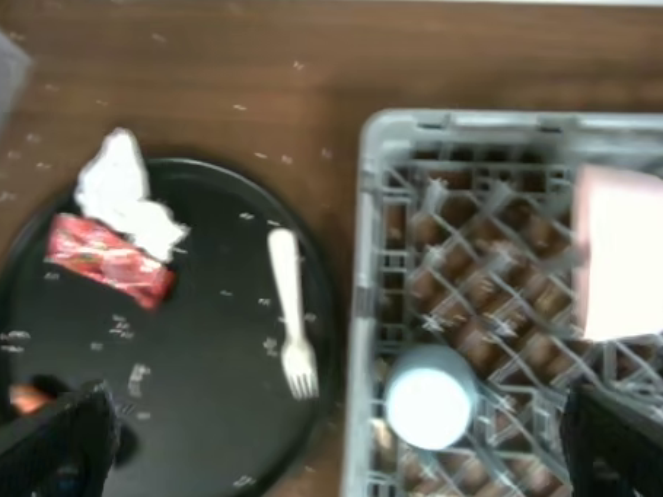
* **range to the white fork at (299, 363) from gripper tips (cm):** 35.0
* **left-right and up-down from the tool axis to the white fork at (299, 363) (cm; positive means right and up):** [-3.2, -21.7]
